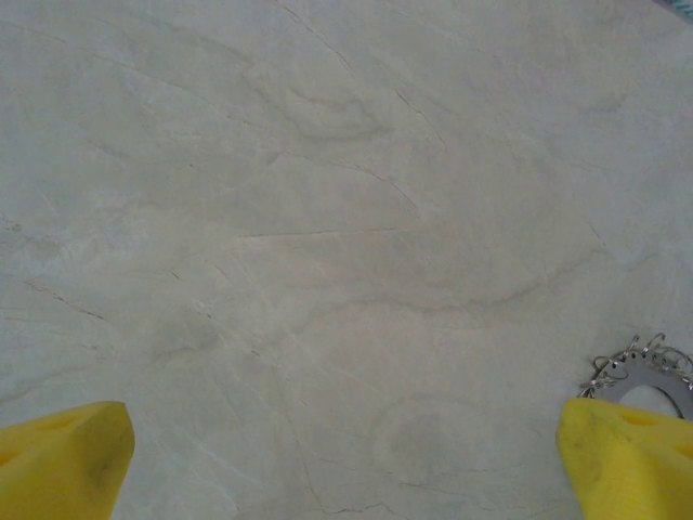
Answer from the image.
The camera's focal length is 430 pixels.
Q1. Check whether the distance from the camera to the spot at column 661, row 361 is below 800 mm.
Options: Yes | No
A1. Yes

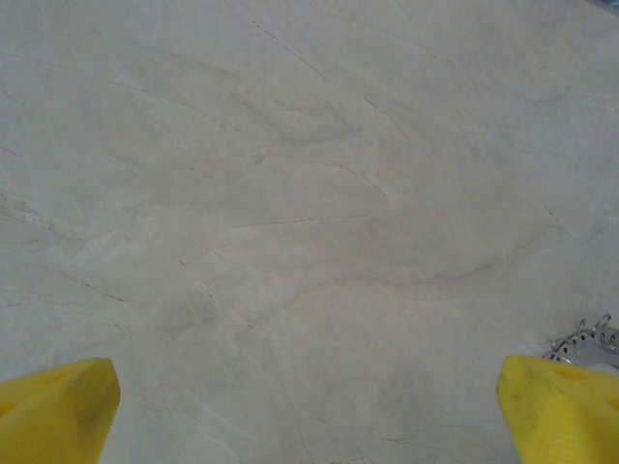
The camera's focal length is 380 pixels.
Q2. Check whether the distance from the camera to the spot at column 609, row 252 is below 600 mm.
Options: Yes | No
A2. Yes

